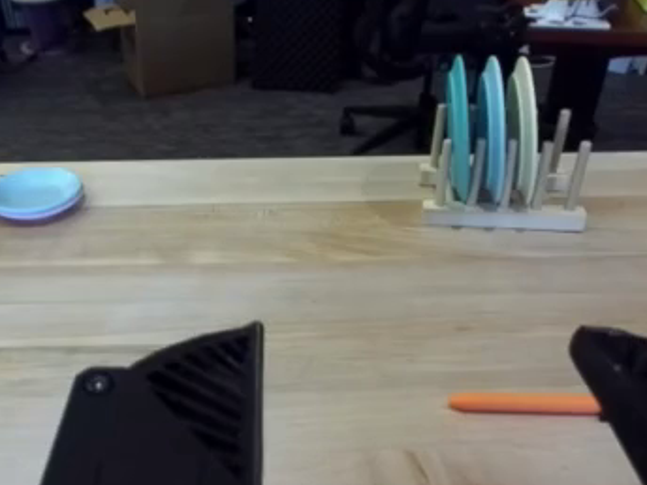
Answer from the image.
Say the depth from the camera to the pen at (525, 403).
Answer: The pen at (525, 403) sits about 0.395 m away.
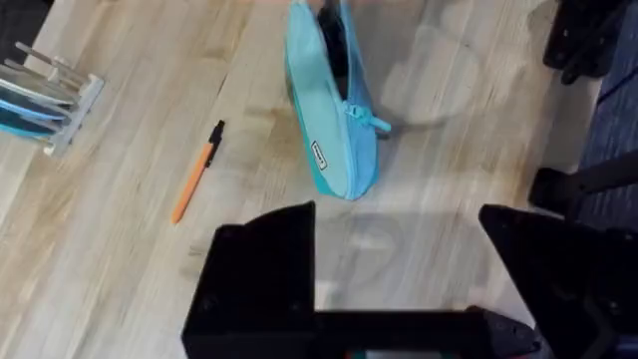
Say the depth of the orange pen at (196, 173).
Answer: The orange pen at (196, 173) sits about 0.470 m away.
